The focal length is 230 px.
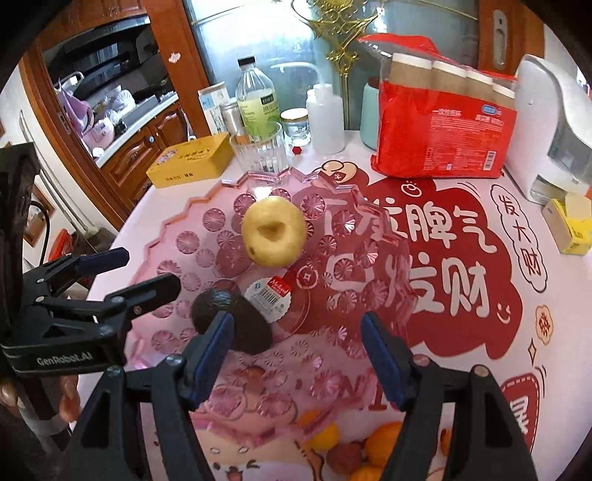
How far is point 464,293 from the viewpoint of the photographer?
208 millimetres

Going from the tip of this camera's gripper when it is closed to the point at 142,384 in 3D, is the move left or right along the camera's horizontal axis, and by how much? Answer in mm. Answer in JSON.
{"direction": "left", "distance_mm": 58}

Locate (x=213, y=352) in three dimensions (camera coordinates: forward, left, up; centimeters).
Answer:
(8.2, 3.4, -4.0)

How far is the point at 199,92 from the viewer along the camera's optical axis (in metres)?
0.376

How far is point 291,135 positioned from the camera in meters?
0.398

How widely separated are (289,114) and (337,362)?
414 mm

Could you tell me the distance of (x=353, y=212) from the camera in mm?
223

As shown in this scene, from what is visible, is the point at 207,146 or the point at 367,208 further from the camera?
the point at 207,146

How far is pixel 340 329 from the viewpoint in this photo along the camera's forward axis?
0.213 m

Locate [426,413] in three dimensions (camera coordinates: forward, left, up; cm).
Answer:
(4.5, -3.7, -4.6)

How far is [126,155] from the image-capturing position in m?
0.919

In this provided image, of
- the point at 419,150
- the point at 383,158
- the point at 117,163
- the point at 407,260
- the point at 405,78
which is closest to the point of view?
the point at 407,260

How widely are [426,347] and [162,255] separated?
1.005 feet

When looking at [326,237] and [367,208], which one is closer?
[367,208]

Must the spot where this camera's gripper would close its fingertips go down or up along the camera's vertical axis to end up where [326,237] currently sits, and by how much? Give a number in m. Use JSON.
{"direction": "up", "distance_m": 0.055}

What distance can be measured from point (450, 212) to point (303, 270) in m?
0.231

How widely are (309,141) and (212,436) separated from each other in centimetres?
48.7

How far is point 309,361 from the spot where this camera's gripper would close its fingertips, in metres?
0.098

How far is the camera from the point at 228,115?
1.224 ft

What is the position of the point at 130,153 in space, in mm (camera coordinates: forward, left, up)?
(941, 960, 584)

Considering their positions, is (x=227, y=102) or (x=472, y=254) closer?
(x=472, y=254)

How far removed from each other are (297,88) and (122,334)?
0.507 m

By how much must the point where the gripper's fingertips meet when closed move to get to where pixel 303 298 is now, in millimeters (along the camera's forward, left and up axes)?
(108, -6, -9)

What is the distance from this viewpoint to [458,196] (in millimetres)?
288

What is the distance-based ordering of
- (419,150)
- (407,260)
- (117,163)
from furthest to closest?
(117,163)
(419,150)
(407,260)

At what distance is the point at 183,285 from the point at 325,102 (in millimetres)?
340

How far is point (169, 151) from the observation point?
0.420m
